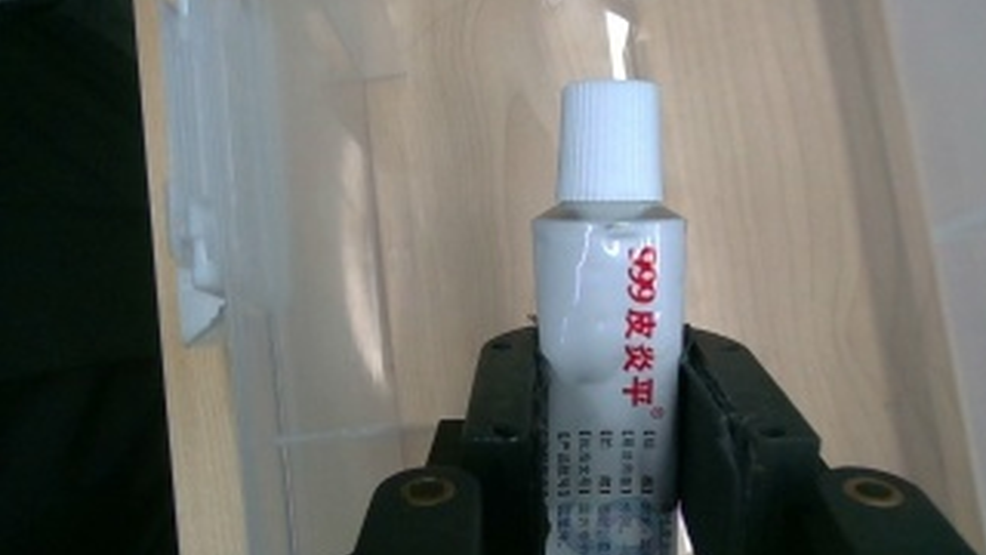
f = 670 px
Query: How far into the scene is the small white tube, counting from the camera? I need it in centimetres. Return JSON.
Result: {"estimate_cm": 9.1}
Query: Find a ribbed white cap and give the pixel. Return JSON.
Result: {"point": [608, 140]}
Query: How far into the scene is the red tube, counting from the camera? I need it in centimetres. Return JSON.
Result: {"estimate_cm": null}
